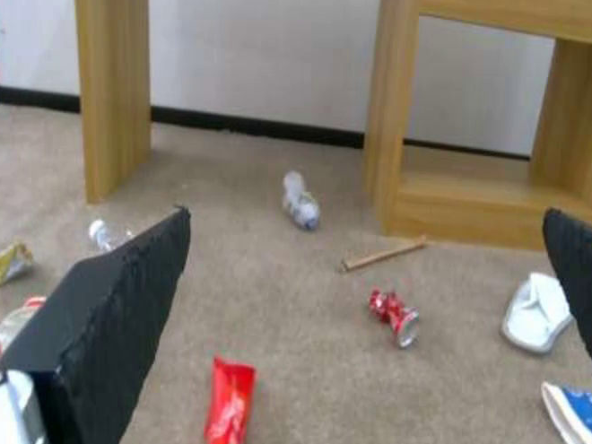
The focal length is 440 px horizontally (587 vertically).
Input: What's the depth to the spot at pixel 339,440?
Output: Looks like 52.6 cm.
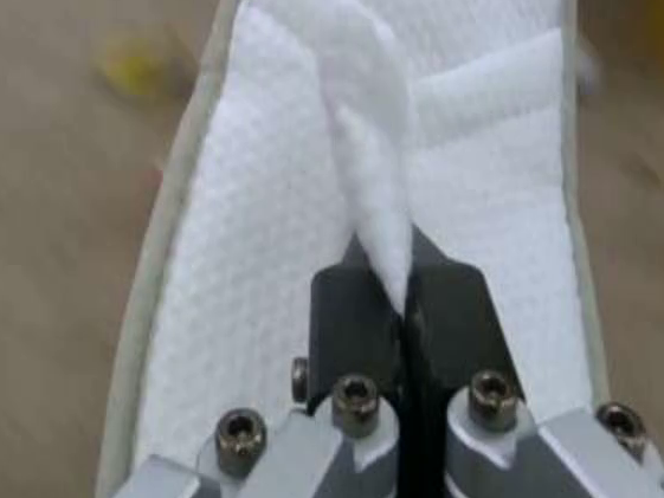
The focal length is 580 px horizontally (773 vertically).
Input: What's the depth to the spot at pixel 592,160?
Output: Looks like 68.5 cm.
